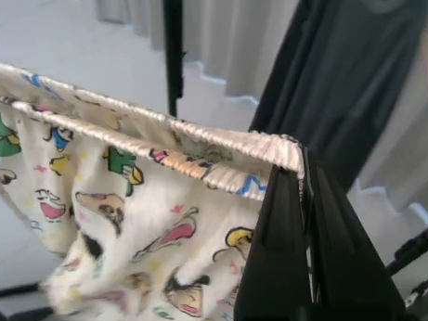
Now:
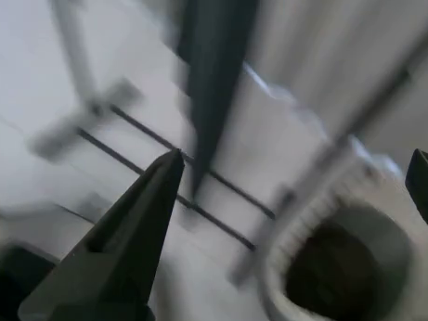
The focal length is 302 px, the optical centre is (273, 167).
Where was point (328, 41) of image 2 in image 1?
[399, 122]
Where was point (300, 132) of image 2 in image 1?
[369, 207]
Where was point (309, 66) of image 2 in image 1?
[379, 144]
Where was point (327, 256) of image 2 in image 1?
out of view
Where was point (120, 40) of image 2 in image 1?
[205, 119]
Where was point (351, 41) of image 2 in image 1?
[424, 123]
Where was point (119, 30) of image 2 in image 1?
[205, 110]
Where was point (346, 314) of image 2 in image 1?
out of view
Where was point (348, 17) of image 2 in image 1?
[421, 102]
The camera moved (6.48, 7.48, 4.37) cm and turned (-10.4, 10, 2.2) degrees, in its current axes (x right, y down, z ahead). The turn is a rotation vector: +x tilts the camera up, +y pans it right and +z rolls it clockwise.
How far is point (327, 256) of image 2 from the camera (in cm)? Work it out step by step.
Match in image 1: out of view, so can't triangulate
Depth by eye ≈ 106.8 cm
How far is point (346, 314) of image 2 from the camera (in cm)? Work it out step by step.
Match in image 1: out of view, so can't triangulate
Depth by eye ≈ 93.7 cm
